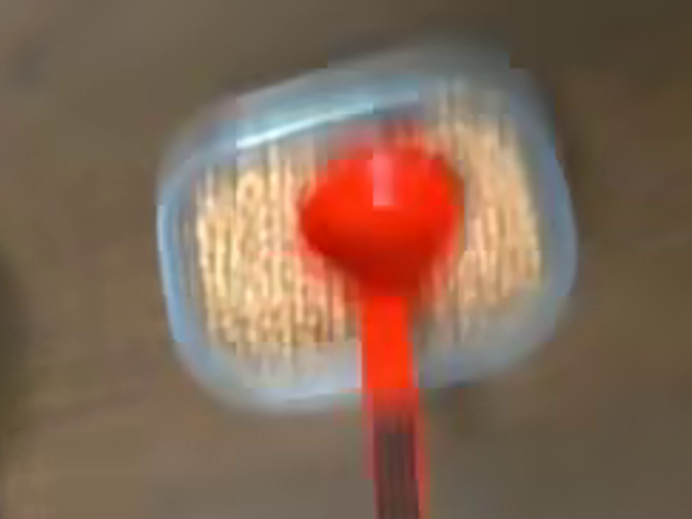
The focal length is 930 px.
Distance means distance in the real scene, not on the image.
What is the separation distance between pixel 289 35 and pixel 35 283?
18.1 cm

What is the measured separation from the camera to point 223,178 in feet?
1.295

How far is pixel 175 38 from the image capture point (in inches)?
18.99

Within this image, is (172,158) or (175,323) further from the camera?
(172,158)

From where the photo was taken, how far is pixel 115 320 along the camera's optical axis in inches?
17.69

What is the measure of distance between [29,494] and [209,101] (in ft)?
0.710

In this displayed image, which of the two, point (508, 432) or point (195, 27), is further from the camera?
point (195, 27)

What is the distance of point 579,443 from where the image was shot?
0.401 metres

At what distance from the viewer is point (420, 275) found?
0.377 metres

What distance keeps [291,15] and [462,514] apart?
0.256m

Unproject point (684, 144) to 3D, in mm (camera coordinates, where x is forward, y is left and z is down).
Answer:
(425, -145, -49)

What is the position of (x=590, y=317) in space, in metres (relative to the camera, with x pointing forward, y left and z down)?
(0.413, -0.103, 0.026)

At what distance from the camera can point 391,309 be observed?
0.362 metres

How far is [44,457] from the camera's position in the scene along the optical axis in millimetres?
439

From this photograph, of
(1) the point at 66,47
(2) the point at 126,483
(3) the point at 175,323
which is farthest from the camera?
(1) the point at 66,47

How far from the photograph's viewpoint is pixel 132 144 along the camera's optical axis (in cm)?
47.2

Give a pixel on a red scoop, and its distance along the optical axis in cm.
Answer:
[383, 266], 38.0 cm

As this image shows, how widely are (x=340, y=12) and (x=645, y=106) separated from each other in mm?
150
